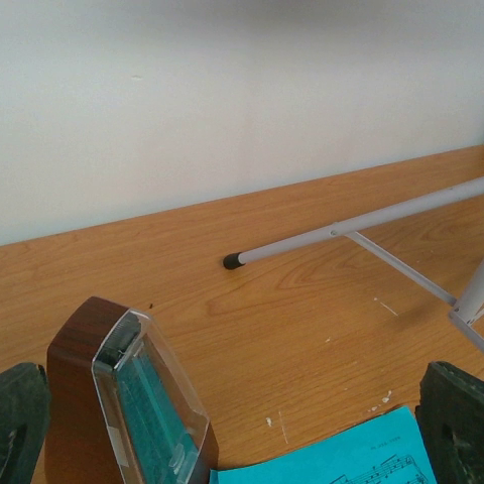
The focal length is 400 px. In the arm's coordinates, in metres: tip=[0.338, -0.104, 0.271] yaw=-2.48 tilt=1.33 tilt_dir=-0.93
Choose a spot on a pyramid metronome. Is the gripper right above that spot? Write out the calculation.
Pyramid metronome: pixel (133, 403)
Where the gripper would land: below the picture
Error right in the picture ≈ -0.042 m
Error up in the picture ≈ 0.045 m
Picture right, in the arm's axes = (cos(yaw), sin(yaw)) = (cos(-2.48), sin(-2.48)) = (-0.789, -0.614)
Picture up, in the arm's axes = (-sin(yaw), cos(yaw)) = (0.614, -0.789)
Move = error right × picture right + error up × picture up = -0.042 × (-0.789, -0.614) + 0.045 × (0.614, -0.789) = (0.061, -0.010) m
Goal = tip + move = (0.338, -0.104) + (0.061, -0.010) = (0.399, -0.114) m
Distance to move = √(0.061² + (-0.010)²) = 0.062 m
Lined up (within 0.02 m)? 0.062 ≥ 0.02, so no
